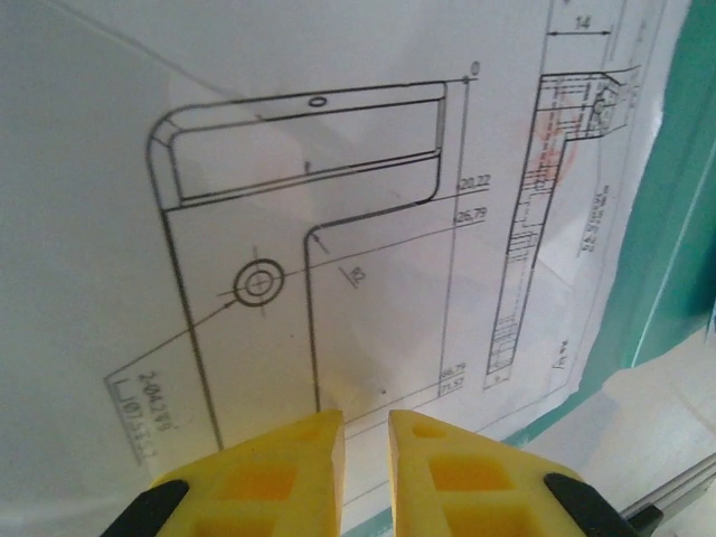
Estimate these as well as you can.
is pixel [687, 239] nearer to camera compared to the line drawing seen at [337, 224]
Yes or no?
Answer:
No.
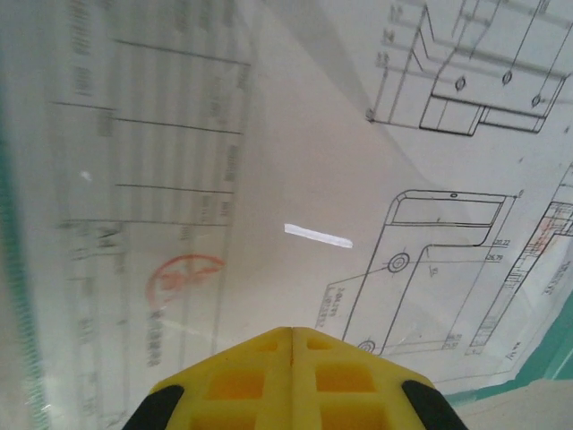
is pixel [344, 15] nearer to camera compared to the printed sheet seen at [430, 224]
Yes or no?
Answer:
Yes.
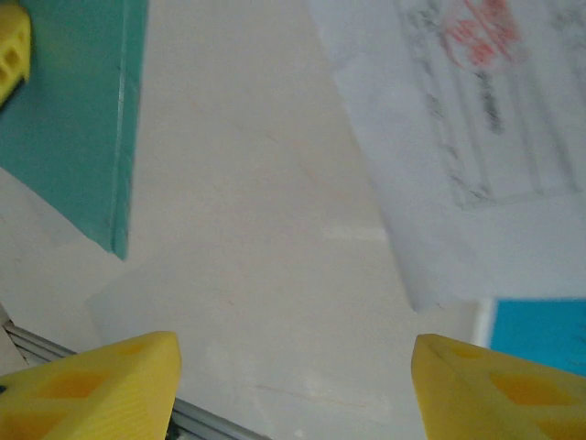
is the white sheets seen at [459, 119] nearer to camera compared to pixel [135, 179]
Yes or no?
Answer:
Yes.
